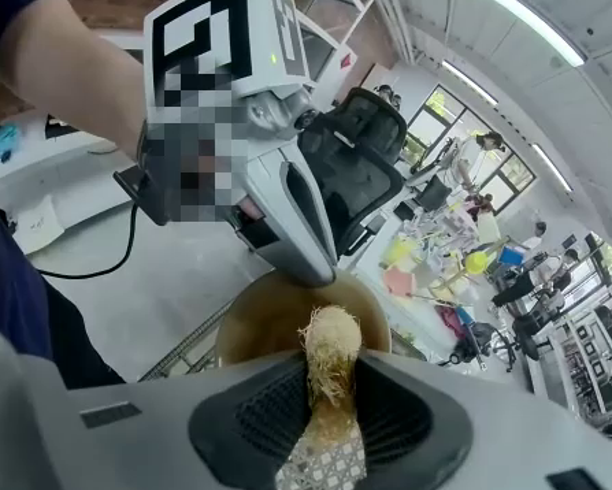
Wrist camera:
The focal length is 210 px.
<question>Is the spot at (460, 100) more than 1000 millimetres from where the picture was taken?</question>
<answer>yes</answer>
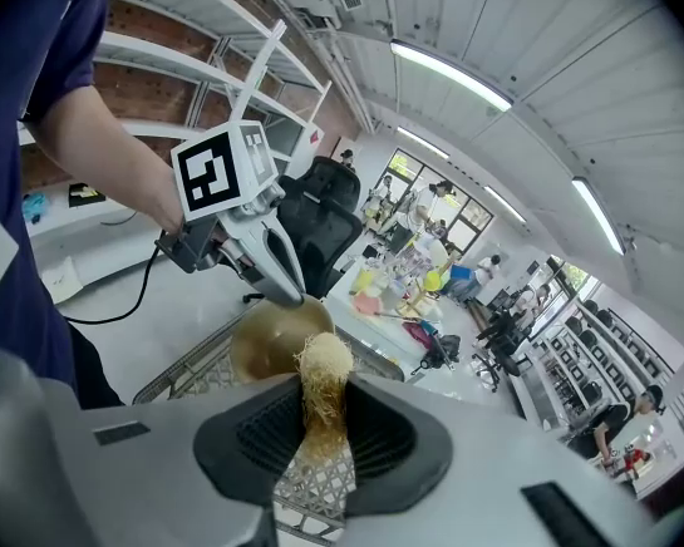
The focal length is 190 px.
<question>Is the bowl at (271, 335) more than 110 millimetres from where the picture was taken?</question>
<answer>yes</answer>
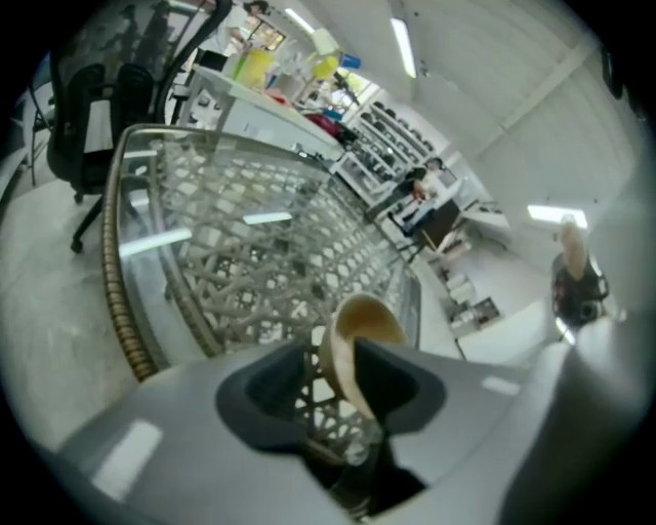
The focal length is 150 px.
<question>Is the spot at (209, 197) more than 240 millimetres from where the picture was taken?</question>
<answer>no</answer>
